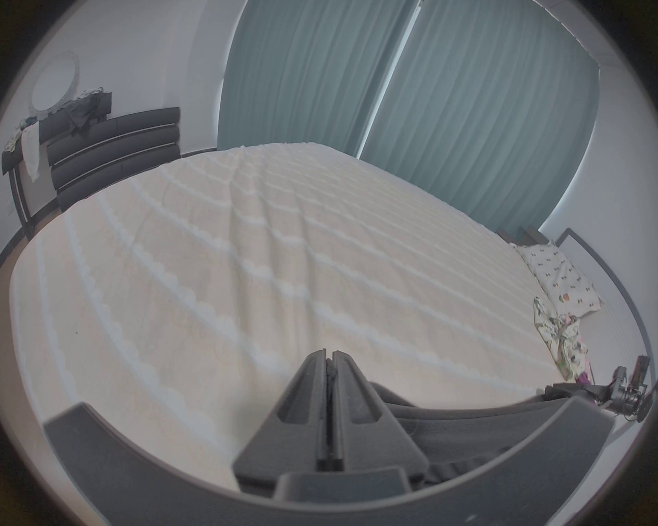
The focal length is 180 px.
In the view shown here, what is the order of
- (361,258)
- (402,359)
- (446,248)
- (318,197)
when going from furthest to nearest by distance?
1. (446,248)
2. (318,197)
3. (361,258)
4. (402,359)

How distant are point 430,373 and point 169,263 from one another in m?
0.325

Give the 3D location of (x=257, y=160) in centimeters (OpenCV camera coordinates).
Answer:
(-21.4, -31.3, 47.6)

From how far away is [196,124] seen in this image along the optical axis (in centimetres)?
128.2

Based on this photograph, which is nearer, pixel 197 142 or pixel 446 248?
pixel 446 248

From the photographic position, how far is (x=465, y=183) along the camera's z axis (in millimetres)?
1122

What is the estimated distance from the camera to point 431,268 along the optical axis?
1.058 ft

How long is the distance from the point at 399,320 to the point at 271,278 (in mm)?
163

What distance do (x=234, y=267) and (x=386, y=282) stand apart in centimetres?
20.2

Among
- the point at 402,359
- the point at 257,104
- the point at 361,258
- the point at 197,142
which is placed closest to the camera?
the point at 402,359

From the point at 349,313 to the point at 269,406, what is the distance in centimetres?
12.2

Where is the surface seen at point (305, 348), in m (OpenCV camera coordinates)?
(-0.021, 0.076, 0.149)

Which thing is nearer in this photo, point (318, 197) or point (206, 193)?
point (206, 193)

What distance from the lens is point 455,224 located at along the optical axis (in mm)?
657

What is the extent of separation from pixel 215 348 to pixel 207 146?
7.851 feet

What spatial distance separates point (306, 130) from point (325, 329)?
164.2 cm

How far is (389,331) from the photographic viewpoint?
0.631 feet

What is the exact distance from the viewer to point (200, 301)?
0.149 m

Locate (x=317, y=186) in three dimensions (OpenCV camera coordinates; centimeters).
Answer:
(-2.7, -19.8, 44.0)

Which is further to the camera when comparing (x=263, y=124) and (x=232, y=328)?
(x=263, y=124)

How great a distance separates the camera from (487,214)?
3.872 ft

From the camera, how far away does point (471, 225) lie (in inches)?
31.48

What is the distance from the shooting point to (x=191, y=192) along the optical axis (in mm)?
274
